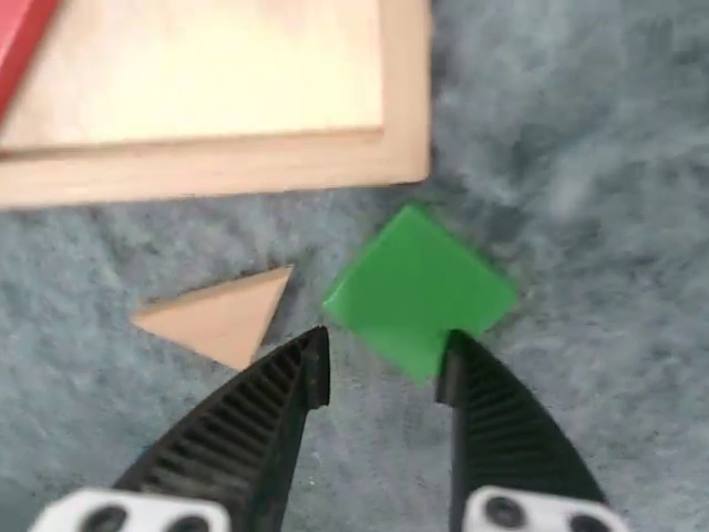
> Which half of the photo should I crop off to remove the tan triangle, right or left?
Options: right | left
left
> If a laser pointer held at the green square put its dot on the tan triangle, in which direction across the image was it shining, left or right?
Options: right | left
left
